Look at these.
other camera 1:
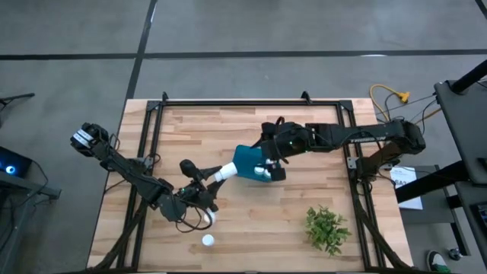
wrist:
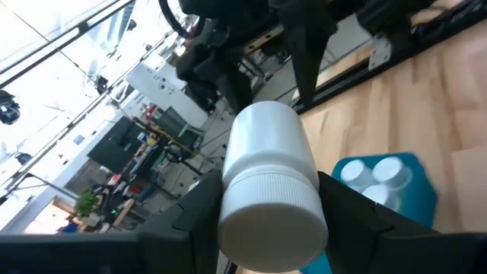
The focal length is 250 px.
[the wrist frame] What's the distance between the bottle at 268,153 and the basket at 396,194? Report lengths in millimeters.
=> 275 mm
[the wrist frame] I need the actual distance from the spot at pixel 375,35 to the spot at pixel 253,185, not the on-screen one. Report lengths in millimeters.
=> 582 mm
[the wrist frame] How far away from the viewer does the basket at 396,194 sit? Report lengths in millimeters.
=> 294 mm
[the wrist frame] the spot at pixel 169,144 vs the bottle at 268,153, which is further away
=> the spot at pixel 169,144
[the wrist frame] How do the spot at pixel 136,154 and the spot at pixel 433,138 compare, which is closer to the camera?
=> the spot at pixel 433,138
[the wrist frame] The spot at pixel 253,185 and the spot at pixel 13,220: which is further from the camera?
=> the spot at pixel 13,220
